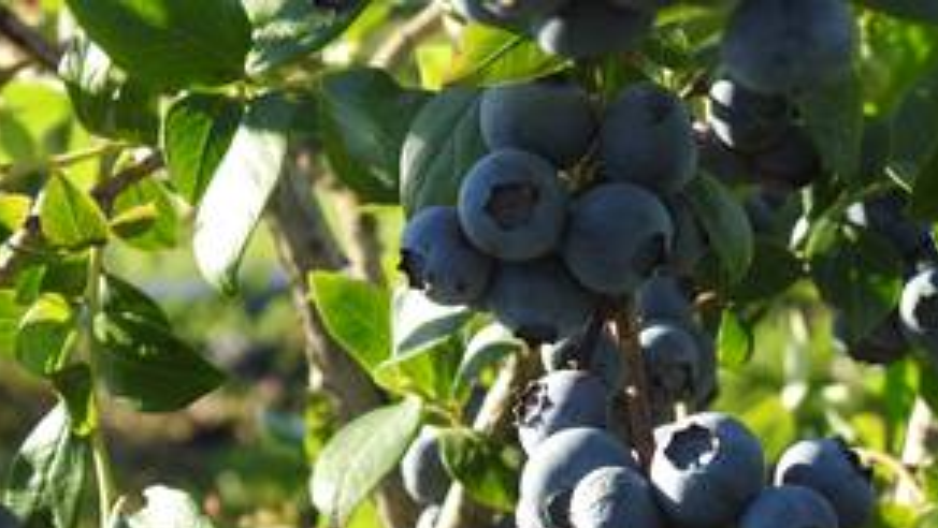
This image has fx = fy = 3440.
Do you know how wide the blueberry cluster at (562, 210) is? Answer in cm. roughly 3.9 cm
